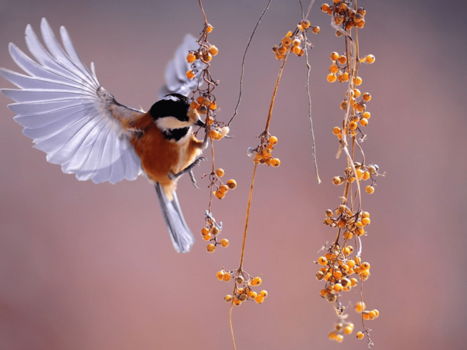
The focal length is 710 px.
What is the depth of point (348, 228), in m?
0.426
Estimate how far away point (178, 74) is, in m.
0.649
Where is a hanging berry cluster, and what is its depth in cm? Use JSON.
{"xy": [211, 130], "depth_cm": 44.2}
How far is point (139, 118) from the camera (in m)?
0.620
